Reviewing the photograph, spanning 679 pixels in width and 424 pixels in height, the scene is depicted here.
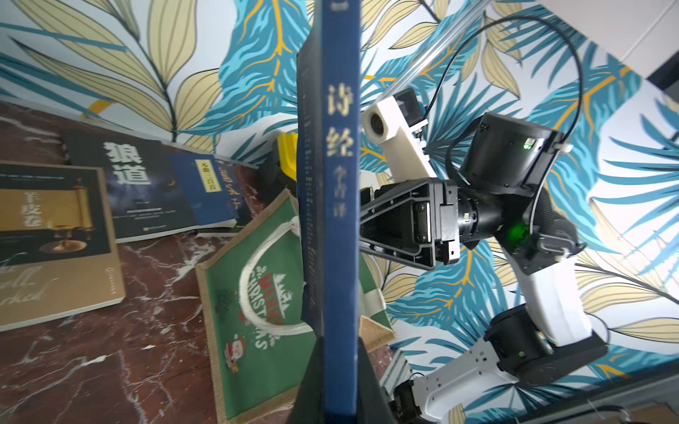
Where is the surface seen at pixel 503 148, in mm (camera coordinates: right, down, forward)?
(147, -52, 211)

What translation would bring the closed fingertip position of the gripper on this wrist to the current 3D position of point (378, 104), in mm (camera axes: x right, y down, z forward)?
(34, -137, 110)

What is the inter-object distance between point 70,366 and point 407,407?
1.775ft

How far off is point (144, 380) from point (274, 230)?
245mm

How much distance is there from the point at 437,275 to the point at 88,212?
2.811 ft

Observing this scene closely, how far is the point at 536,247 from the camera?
23.5cm

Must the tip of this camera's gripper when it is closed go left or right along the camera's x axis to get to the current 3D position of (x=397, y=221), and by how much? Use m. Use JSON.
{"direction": "right", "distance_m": 0.047}

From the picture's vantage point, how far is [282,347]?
0.328 meters

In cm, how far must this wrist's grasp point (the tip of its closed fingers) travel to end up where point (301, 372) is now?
25.7

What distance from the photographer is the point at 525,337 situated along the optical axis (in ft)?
1.231

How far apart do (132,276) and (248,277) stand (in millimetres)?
170

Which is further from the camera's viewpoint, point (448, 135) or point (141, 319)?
point (448, 135)

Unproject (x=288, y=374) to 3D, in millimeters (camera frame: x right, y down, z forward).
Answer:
(-66, 201, 311)

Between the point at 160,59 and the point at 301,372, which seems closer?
the point at 301,372

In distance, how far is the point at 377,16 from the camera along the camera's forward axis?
643 mm

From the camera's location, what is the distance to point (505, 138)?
0.684 feet

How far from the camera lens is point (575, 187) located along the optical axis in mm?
636

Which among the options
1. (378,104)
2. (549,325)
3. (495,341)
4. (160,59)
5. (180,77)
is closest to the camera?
(378,104)

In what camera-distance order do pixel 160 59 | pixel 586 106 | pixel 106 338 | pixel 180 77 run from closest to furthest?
1. pixel 106 338
2. pixel 160 59
3. pixel 180 77
4. pixel 586 106

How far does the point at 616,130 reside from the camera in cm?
60.3

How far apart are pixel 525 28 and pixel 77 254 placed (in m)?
1.141

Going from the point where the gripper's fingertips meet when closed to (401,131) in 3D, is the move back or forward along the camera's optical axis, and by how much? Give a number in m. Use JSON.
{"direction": "forward", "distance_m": 0.117}

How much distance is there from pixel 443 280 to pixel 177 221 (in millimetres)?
765

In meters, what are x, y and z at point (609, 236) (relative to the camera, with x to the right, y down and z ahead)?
(0.687, 0.059, 0.601)

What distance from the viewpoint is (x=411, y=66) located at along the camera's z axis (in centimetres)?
86.0

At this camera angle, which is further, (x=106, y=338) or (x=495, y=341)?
(x=495, y=341)

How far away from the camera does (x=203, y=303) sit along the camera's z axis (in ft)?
1.383
